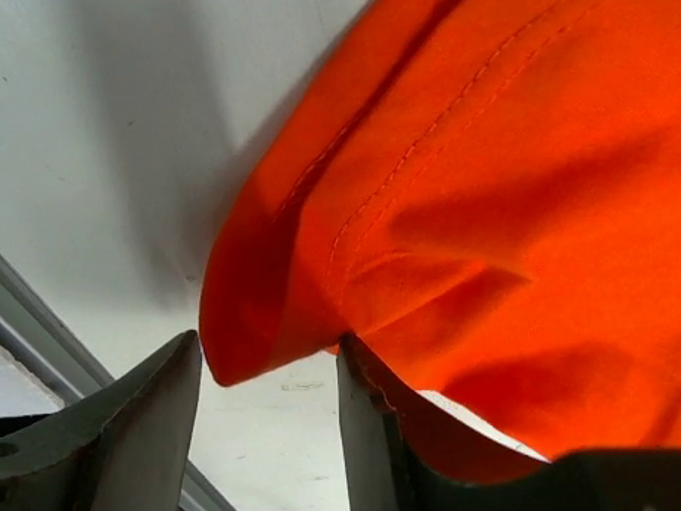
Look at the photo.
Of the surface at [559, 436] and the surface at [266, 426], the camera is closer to the surface at [559, 436].
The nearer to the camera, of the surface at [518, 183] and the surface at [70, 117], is the surface at [70, 117].
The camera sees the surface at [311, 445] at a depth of 0.23 meters.
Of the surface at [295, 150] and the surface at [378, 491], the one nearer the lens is the surface at [378, 491].
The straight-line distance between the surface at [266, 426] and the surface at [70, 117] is 0.15 meters.
